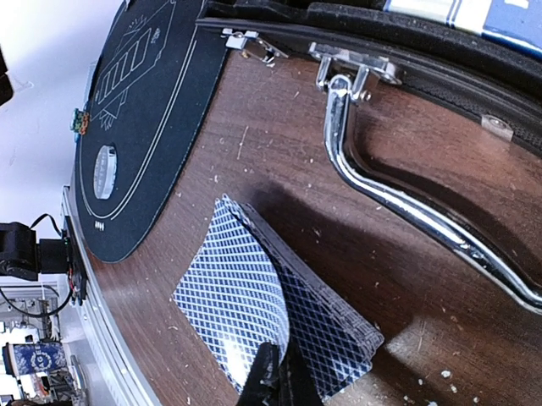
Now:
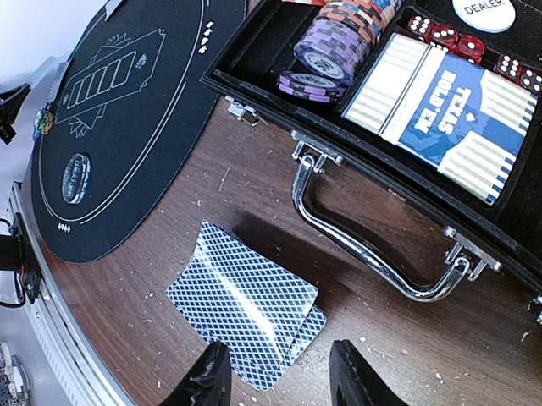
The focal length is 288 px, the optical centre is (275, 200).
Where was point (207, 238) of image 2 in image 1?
[218, 223]
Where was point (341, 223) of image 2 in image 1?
[410, 185]
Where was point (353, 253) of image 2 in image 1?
[432, 233]
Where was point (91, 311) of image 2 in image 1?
[126, 314]
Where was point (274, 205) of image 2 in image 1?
[308, 169]
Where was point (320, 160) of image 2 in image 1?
[359, 78]
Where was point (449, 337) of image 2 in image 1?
out of view
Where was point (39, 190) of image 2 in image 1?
[80, 191]
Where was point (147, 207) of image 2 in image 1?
[164, 192]
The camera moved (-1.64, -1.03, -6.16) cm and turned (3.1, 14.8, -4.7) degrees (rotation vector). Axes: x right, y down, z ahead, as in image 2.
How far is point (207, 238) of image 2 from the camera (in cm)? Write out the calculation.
Same point in image 1: (218, 223)
Lens distortion: small
Without the rotation = (218, 223) rotated by (-3.1, -14.8, 4.7) degrees = (131, 233)
Disparity in x = 131 − 207 = -76 px
Pixels from centre = 131 − 275 = -144 px
Depth = (focal length × move right − pixels from centre × move ahead) ÷ disparity = (288 × (-1.64) − (-144) × (-6.16)) ÷ (-76) = (-472.32 − 887.04) ÷ (-76) = -1359.36 ÷ (-76) = 17.9 cm
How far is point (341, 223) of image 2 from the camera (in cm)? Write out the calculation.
Same point in image 1: (410, 185)
Lens distortion: too large to triangulate
Depth ≈ 15.9 cm
